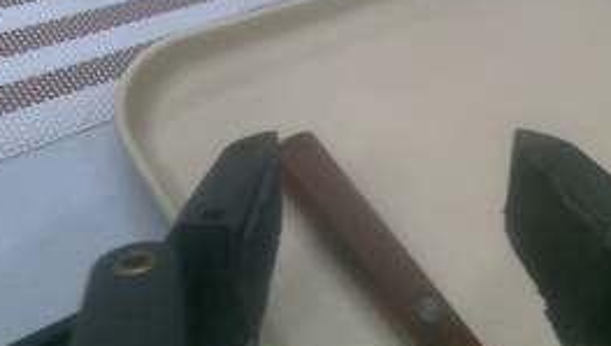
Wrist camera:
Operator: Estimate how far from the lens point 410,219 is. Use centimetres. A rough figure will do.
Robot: About 15cm
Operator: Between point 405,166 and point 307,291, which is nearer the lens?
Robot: Point 307,291
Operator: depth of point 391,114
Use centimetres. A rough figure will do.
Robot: About 18cm
